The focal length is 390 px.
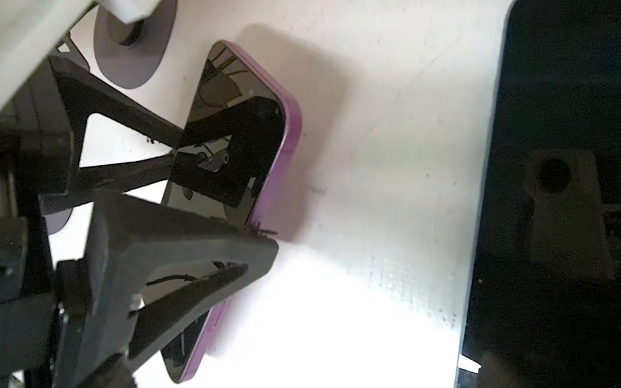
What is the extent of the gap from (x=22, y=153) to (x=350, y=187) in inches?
4.65

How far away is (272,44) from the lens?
0.191m

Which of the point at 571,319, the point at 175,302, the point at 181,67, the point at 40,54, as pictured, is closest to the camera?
the point at 40,54

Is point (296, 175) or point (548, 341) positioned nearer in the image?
point (548, 341)

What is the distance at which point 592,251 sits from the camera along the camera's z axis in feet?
0.402

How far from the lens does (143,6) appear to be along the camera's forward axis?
10.2cm

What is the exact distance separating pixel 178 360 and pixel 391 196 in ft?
0.401

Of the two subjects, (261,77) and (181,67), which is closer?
(261,77)

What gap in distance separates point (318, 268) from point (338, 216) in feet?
0.079

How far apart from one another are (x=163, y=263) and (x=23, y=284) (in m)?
0.033

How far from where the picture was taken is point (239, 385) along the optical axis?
0.673 feet

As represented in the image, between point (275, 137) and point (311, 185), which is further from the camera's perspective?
point (311, 185)

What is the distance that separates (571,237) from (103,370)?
0.134m

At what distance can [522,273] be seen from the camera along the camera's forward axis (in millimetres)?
133

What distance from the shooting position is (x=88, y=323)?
10.5 centimetres

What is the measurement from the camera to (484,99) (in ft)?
0.468

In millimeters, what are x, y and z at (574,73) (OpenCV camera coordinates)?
(84, -37, 122)

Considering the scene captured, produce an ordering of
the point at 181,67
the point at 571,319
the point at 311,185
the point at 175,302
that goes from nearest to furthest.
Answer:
the point at 571,319, the point at 175,302, the point at 311,185, the point at 181,67

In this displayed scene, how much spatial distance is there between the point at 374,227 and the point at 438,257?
0.027 m

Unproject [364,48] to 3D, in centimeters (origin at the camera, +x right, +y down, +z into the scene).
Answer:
(2.4, -6.0, 16.6)

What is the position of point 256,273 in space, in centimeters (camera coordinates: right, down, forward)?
(-2.2, 2.9, 16.3)

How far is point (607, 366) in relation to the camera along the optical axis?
122 millimetres

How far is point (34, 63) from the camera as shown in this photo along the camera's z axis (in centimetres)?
9.3
